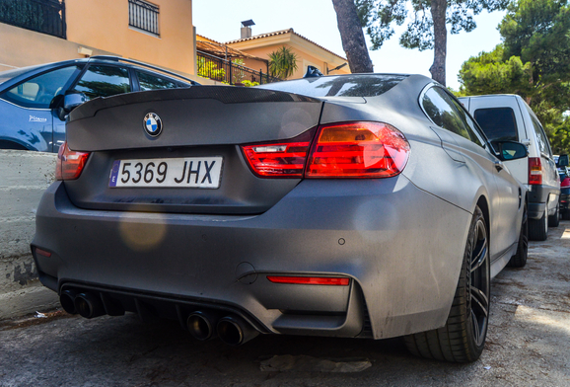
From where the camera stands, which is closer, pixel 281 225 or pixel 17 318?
pixel 281 225

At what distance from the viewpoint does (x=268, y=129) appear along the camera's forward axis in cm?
190

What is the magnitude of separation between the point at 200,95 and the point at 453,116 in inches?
67.7

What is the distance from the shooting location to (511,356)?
8.30 ft

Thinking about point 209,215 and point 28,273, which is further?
point 28,273

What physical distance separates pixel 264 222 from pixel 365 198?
1.18ft

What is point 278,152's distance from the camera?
189 cm

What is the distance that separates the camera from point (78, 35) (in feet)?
47.2

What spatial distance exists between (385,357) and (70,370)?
146 cm

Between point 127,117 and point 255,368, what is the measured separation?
49.2 inches

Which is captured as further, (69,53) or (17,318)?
(69,53)

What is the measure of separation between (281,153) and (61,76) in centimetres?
394

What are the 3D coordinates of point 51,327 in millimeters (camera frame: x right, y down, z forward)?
(-1369, 784, 3029)

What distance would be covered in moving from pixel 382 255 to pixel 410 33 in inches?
704

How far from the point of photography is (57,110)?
4732 mm

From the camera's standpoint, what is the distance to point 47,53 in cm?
1317

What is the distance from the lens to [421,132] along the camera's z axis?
2195mm

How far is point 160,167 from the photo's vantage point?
6.98ft

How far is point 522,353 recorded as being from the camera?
257 centimetres

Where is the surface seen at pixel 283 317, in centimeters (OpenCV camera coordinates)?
(-1, 44, 184)

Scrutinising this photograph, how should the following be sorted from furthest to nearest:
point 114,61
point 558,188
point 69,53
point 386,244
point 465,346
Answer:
point 69,53
point 558,188
point 114,61
point 465,346
point 386,244

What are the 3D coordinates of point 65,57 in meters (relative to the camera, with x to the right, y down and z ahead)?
(-5.86, -3.62, 13.81)

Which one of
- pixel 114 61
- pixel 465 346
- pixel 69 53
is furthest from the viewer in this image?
pixel 69 53
